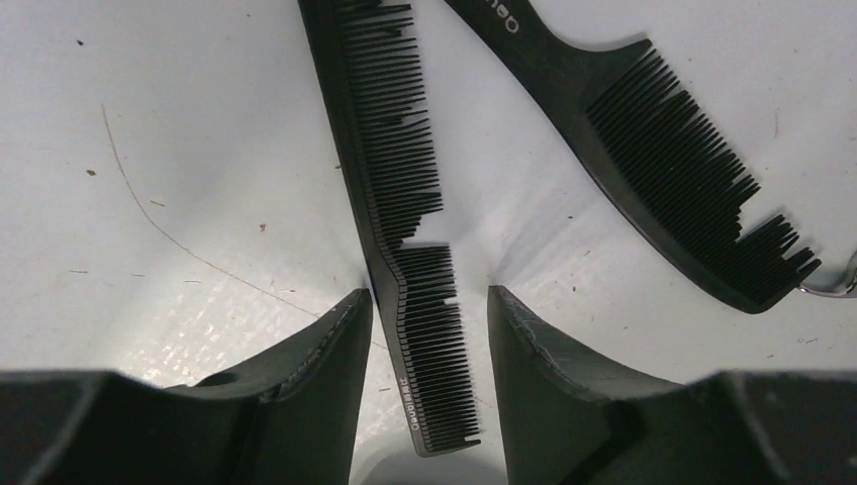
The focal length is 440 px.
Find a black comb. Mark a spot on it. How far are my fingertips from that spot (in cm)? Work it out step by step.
Where the fingertips would meet: at (426, 298), depth ~ 14.9 cm
Black comb: at (361, 44), depth ~ 11.3 cm
Forward = object depth - fingertip depth = 11.3 - 14.9 = -3.6 cm
Right of the fingertips ~ -1.7 cm
Down from the fingertips ~ -7.1 cm
Total distance = sqrt(forward**2 + right**2 + down**2) = sqrt((-3.6)**2 + (-1.7)**2 + (-7.1)**2) = 8.1 cm
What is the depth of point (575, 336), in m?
0.168
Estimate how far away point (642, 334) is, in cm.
17.0
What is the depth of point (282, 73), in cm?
11.5
